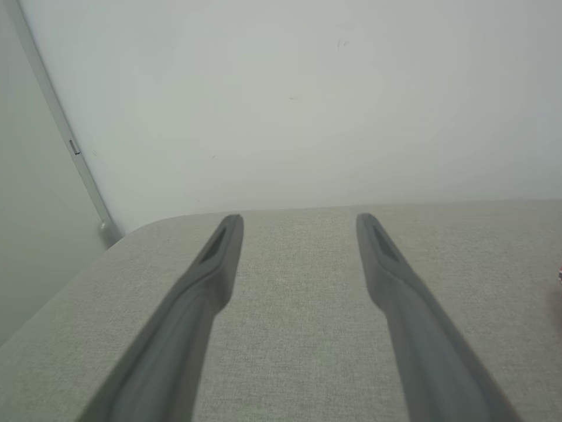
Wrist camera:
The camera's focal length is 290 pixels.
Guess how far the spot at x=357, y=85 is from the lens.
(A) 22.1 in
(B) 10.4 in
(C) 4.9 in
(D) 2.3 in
A

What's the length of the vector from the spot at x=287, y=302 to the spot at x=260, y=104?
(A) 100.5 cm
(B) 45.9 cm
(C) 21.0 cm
B

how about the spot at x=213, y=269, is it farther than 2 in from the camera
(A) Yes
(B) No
A

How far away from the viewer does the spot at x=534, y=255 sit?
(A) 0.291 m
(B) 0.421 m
A

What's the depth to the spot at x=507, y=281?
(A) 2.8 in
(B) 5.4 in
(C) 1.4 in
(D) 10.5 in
D

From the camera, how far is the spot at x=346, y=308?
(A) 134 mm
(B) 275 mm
B

